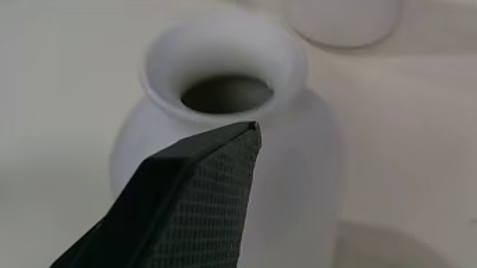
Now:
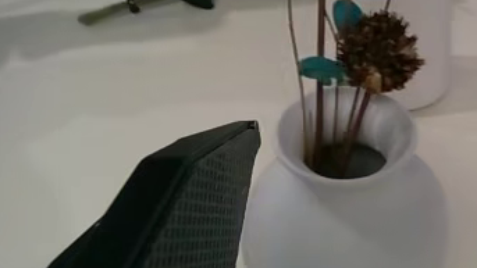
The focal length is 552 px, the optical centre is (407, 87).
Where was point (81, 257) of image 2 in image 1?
on the gripper
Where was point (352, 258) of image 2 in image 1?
hidden
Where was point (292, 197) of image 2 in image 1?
[162, 127]
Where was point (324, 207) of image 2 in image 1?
hidden
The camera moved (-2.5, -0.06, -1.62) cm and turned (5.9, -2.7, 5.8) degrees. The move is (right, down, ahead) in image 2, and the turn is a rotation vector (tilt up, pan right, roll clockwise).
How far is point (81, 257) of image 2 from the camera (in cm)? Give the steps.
Same point in image 1: it moves with the camera, so can't triangulate
Depth by eye ~ 6.0 cm
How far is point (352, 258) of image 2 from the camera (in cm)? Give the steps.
Same point in image 1: hidden, so can't triangulate
Depth by eye ~ 17.9 cm
